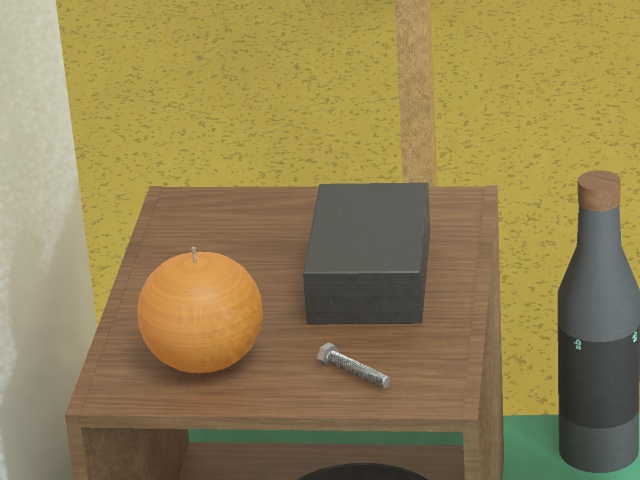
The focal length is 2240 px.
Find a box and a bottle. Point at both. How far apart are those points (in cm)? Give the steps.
Box: at (368, 254), depth ≈ 142.8 cm
Bottle: at (599, 337), depth ≈ 160.8 cm
Difference across the image ≈ 18.1 cm
Depth difference = 160.8 - 142.8 = 18.0 cm
Straight-line distance = √(difference across the image² + depth difference²) = √(18.1² + 18.0²) = 25.5 cm
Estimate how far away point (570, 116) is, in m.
3.854
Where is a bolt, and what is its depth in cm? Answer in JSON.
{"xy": [351, 365], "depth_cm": 137.1}
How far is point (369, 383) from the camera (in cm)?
136.8
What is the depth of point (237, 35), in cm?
423.8
